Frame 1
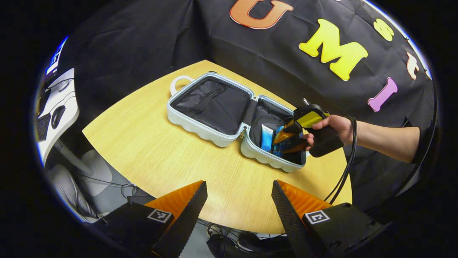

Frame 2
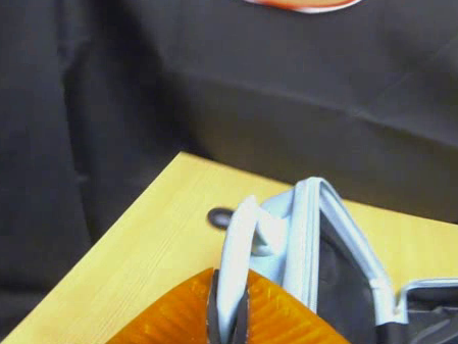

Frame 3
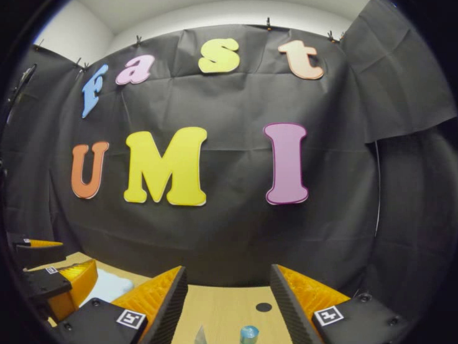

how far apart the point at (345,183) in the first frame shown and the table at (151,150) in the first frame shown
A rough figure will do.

33 in

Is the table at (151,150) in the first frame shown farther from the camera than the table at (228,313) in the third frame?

no

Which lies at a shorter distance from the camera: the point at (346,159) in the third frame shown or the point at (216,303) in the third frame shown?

the point at (216,303) in the third frame shown

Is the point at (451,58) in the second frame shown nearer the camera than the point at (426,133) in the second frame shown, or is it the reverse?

the point at (451,58) in the second frame shown

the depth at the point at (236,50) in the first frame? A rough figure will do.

24 in

